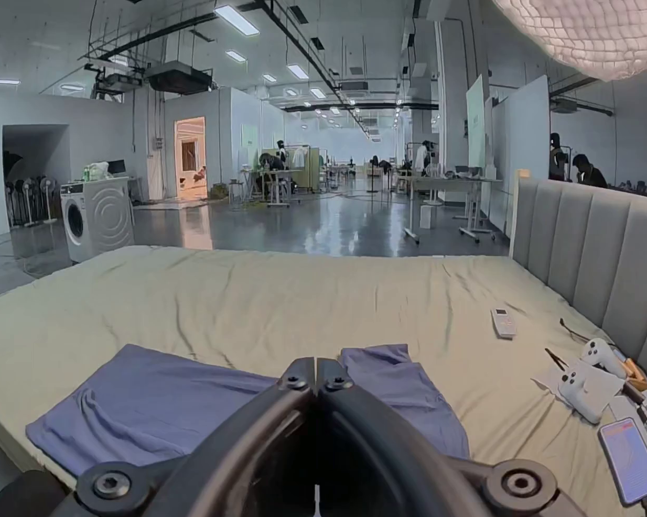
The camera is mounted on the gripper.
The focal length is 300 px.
Camera distance of the point at (x=87, y=67) in feet? A rough figure will do. Write numbers in words. fifteen feet
In this image, is the point at (x=115, y=180) over 5.9 feet away from the camera? yes
Which is the closer of the two, the point at (x=117, y=416) or the point at (x=264, y=178)? the point at (x=117, y=416)
